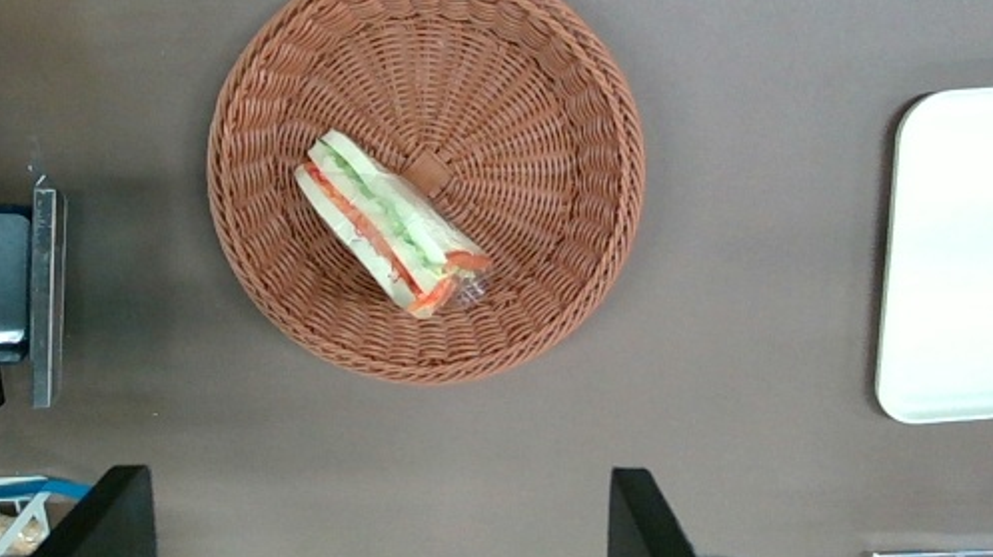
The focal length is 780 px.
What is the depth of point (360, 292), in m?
0.59
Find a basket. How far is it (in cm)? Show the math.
Position in the image: (532, 82)
Edge pixels: (206, 170), (644, 170)
Apparent size = 644 - 206 = 438 px
Actual size ≈ 29.4 cm
Distance from the camera = focal length * actual size / apparent size = 780 * 29.4 / 438 = 52.4 cm
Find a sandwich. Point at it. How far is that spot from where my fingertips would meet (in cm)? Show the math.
Where the fingertips would meet: at (387, 479), depth ≈ 16.3 cm
Sandwich: at (388, 226), depth ≈ 49.9 cm
Forward = object depth - fingertip depth = 49.9 - 16.3 = 33.6 cm
Right of the fingertips ≈ -2.4 cm
Down from the fingertips ≈ -5.6 cm
Distance = sqrt(forward^2 + right^2 + down^2) = sqrt(33.6^2 + (-2.4)^2 + (-5.6)^2) = 34.1 cm
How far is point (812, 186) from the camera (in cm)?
57.8
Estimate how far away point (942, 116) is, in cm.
55.7
